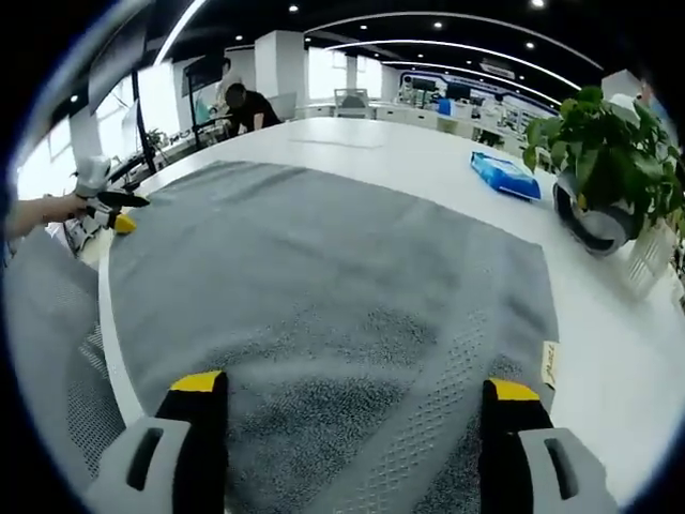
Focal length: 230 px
the blue packet at column 505, row 177 further from lens than the spot at pixel column 452, row 120
(yes/no)
Answer:
no
the spot at pixel column 524, row 365 further from lens than the spot at pixel column 171, row 187
(yes/no)
Answer:
no
the spot at pixel column 194, row 290 further from lens than the spot at pixel column 276, row 222
(yes/no)
Answer:
no
the spot at pixel column 196, row 163 further from lens than the spot at pixel column 459, row 403
(yes/no)
Answer:
yes
How far from the spot at pixel column 196, row 163 is the spot at pixel column 171, row 187? I need it in millimeters. Just the number.
Answer:
206
